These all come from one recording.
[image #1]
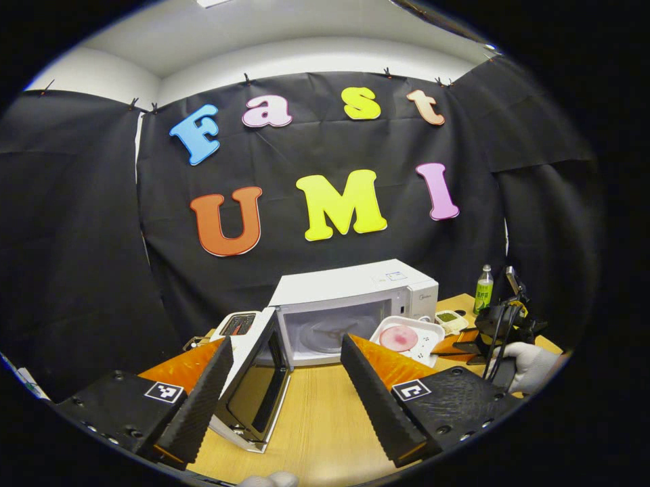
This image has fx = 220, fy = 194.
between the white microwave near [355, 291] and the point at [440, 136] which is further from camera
point at [440, 136]

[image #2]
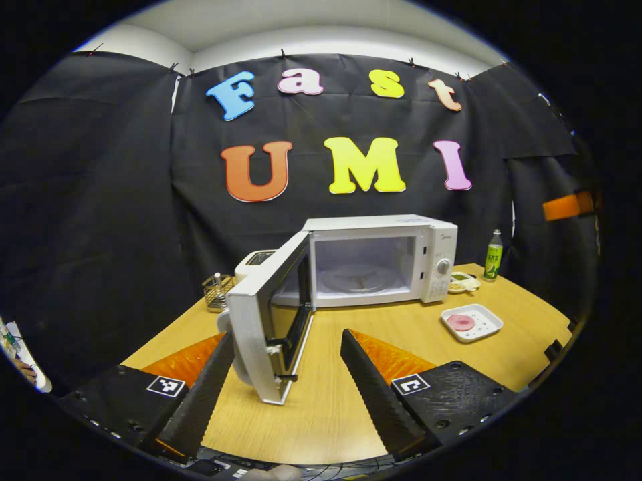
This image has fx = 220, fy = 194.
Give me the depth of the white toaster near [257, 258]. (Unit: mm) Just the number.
553

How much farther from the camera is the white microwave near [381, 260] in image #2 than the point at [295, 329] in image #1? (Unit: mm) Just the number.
99

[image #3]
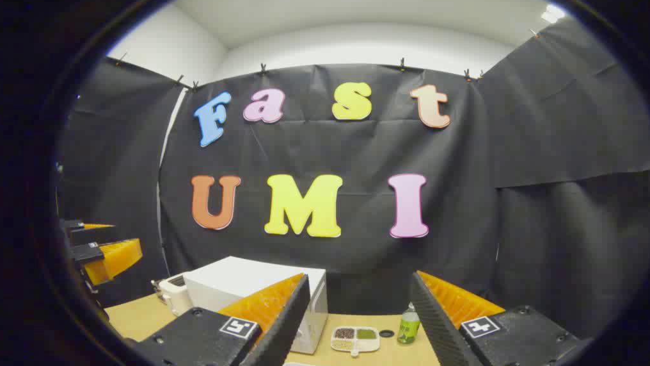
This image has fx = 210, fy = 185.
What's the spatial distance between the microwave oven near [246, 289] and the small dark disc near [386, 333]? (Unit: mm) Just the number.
498

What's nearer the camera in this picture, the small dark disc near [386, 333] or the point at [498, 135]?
small dark disc near [386, 333]

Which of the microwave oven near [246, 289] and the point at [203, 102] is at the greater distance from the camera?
point at [203, 102]

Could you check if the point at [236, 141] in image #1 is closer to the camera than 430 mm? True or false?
false

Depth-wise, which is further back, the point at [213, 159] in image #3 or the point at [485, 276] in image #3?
point at [213, 159] in image #3

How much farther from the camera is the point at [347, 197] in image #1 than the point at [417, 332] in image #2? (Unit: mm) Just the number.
435

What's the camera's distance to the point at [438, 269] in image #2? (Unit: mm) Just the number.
472

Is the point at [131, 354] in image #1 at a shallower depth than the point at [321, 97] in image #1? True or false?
true

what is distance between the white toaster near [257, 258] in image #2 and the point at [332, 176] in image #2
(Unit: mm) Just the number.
496

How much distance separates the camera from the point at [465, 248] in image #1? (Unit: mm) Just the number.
851

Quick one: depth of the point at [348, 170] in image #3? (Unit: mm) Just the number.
882

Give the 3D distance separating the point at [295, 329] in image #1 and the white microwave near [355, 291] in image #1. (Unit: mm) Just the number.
259

